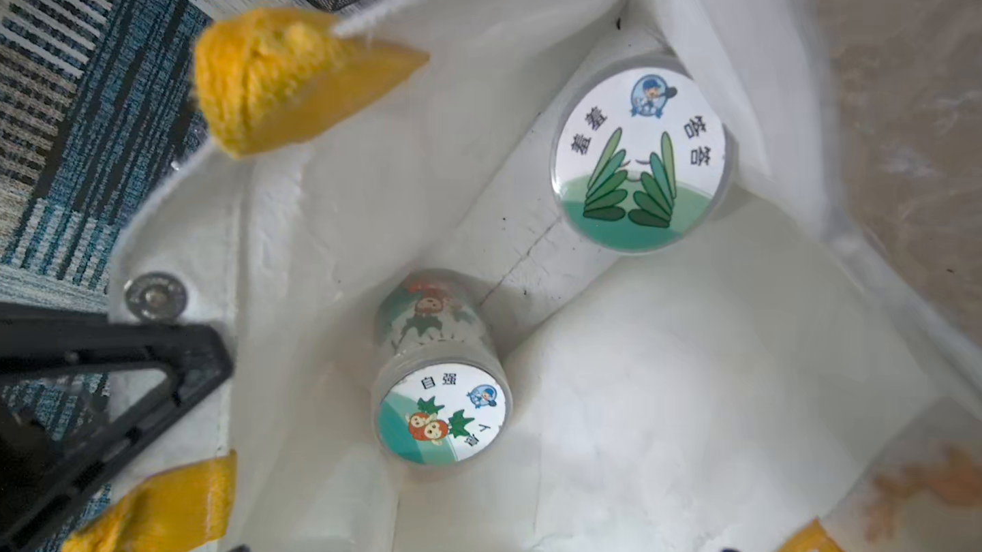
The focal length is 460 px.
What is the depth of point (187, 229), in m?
0.119
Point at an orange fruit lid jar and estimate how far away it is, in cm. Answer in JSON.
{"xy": [442, 411], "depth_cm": 26.8}
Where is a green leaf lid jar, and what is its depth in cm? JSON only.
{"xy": [640, 156], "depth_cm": 20.7}
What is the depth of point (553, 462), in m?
0.275
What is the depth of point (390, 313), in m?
0.288
